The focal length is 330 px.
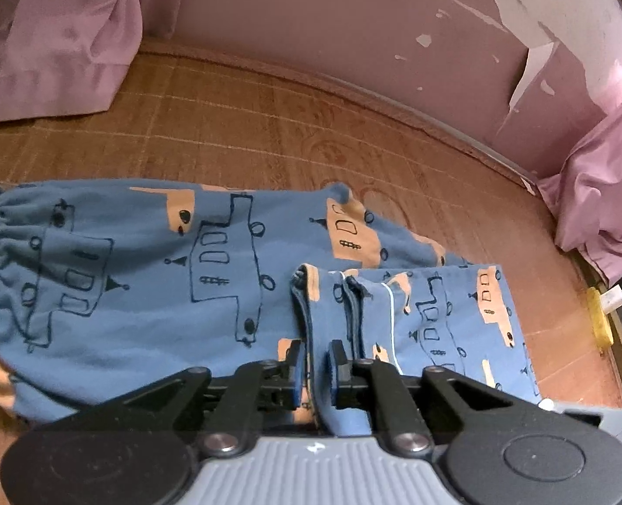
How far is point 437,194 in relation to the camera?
37.3 centimetres

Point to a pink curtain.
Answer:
[55, 40]

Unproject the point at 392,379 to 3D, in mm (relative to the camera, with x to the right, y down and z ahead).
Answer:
(23, 36, 86)

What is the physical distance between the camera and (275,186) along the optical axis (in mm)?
242

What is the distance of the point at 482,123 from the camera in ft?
1.914

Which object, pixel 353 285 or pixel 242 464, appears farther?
pixel 353 285

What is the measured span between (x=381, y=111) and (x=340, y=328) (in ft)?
1.203

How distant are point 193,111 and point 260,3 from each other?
0.233 meters

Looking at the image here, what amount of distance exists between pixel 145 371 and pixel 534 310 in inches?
17.33

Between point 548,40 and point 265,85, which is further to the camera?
point 548,40

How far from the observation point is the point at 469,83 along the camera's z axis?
0.496m

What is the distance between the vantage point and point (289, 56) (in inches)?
16.25

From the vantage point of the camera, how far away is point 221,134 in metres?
0.248

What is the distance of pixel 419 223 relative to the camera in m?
0.314

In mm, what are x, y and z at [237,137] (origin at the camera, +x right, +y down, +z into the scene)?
(-62, -97, 254)

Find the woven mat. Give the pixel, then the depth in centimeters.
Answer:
(235, 124), 26.4 centimeters

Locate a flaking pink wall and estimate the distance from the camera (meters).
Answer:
(357,24), 0.387 meters

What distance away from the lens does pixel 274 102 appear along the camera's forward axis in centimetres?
31.8

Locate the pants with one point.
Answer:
[147,281]

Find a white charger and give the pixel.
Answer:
[615, 296]

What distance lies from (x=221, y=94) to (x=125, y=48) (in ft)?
0.365

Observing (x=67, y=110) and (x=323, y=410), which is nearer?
(x=323, y=410)
